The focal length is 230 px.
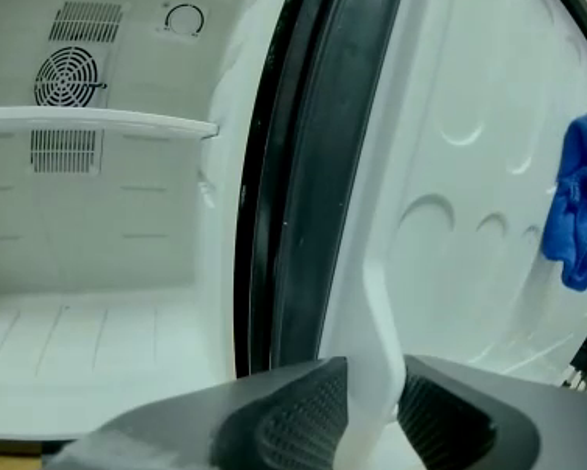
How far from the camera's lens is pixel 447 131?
9.6 centimetres

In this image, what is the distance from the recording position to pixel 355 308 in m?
0.097

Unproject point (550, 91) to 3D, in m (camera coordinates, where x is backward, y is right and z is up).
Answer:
(-0.090, 0.178, 0.113)

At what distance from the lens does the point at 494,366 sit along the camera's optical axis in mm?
178

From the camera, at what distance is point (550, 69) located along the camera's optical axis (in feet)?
0.274

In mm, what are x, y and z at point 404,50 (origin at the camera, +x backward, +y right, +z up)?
(-68, 36, 71)

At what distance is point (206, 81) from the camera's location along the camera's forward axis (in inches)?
10.38

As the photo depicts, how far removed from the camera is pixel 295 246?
0.096 metres

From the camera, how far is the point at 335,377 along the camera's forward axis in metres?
0.097

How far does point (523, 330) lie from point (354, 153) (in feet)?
0.963

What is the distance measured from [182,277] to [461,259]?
0.342 meters

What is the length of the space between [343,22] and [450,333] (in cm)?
20.8

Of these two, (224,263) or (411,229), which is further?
(224,263)

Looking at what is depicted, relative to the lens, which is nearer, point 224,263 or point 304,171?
point 304,171

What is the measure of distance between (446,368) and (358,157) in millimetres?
94

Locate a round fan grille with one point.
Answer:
(66,78)

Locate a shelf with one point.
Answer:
[30, 120]

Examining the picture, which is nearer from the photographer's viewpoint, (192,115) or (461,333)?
(461,333)

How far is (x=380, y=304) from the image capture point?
0.314 feet
